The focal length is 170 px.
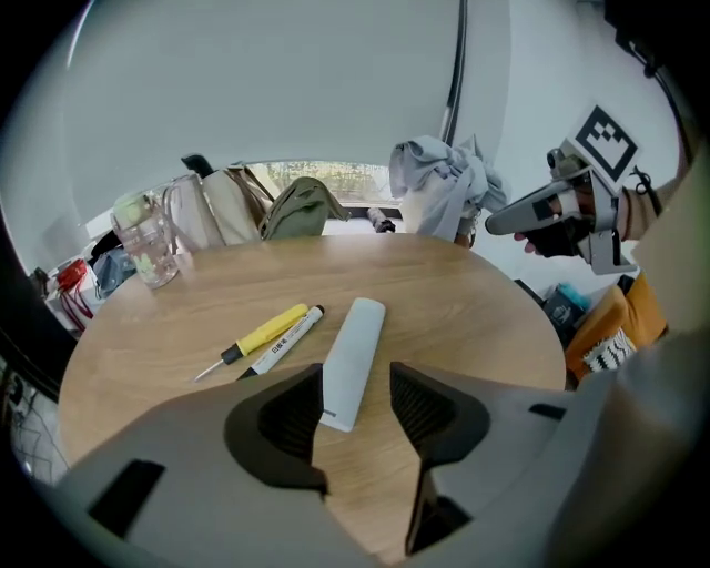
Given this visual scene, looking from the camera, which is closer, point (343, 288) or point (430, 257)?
point (343, 288)

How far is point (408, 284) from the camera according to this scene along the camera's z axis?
0.283 metres

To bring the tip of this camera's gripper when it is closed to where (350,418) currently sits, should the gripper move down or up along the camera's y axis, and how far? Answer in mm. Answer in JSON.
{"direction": "down", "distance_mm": 60}

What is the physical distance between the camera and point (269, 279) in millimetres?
266

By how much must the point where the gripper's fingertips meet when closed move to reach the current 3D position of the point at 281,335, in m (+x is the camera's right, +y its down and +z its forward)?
(-0.096, 0.010, 0.076)

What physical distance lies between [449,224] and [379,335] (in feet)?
1.317

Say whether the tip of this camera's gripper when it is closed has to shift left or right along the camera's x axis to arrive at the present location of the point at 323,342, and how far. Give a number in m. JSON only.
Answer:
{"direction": "left", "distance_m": 0.045}

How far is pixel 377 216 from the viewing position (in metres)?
0.627

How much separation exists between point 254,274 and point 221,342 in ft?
0.450

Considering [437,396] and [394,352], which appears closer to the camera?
[437,396]

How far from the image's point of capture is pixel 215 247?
1.112 ft

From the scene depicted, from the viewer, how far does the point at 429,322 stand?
8.69 inches

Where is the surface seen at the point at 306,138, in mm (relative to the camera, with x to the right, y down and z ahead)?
(-164, -497, 456)

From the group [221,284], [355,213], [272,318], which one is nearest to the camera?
[272,318]

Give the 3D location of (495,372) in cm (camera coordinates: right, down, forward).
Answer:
(17.9, 11.4, 16.0)

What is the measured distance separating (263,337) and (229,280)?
0.162 metres

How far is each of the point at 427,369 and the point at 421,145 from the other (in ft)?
1.783

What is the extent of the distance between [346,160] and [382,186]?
34.5 cm

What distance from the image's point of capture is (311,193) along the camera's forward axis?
1.203ft

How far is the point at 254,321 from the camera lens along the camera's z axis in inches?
7.83

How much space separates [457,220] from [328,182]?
26.49 inches

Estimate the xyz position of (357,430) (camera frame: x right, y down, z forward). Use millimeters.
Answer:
(3, 131, 119)

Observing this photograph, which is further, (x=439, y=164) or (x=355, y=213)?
(x=355, y=213)

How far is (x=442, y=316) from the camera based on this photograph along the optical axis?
0.755 feet

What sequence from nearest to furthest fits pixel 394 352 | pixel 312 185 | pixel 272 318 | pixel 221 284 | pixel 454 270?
1. pixel 394 352
2. pixel 272 318
3. pixel 221 284
4. pixel 454 270
5. pixel 312 185

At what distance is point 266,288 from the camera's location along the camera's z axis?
9.72 inches

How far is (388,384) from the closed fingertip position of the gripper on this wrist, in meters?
0.073
